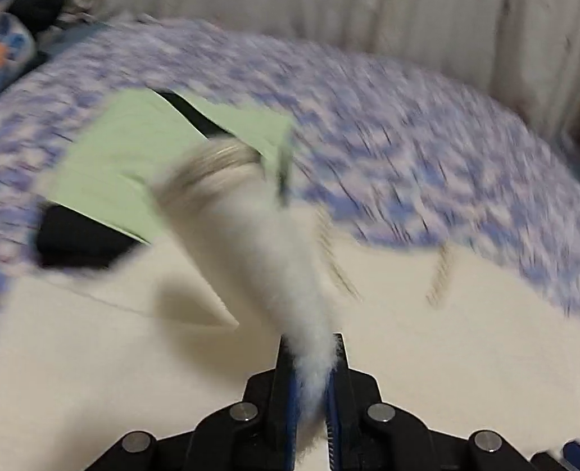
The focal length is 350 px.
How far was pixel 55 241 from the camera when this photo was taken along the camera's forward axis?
0.917ft

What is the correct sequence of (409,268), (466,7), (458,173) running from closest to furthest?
(409,268), (458,173), (466,7)

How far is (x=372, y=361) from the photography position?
0.282 metres

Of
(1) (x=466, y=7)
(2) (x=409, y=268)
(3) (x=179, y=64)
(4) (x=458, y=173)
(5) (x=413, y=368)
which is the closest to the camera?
(5) (x=413, y=368)

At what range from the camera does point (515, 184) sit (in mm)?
610

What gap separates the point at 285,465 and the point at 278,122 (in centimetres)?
44.3

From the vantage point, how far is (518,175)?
645 mm

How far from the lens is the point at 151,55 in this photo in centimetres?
70.3

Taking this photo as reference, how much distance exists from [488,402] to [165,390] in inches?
11.26

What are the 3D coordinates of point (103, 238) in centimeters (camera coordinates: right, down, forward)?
(-17.9, 0.0, 29.9)

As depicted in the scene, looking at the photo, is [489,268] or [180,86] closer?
[489,268]

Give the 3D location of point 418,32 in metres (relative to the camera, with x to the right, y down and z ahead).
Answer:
(0.456, -0.748, 1.041)

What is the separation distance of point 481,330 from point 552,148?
125.9 centimetres

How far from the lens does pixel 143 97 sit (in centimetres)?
45.4

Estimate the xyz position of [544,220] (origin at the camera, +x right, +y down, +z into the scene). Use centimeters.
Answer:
(50.0, -3.9, 54.9)

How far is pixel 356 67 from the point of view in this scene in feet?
2.981

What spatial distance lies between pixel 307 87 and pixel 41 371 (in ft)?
2.235

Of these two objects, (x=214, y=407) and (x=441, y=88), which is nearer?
(x=214, y=407)

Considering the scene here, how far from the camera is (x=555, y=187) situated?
669mm

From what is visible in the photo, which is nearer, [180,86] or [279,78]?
[180,86]

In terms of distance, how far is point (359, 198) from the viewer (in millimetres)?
459

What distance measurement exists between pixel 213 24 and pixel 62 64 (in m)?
0.607

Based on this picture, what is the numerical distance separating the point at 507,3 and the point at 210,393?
1.464 meters
